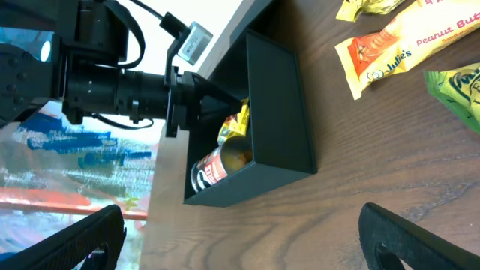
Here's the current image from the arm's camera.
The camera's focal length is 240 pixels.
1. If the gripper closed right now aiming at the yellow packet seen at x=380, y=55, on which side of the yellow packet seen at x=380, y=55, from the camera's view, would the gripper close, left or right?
left
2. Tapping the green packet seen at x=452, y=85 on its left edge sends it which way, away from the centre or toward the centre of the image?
away from the centre
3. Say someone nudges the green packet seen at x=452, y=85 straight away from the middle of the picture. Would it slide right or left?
right
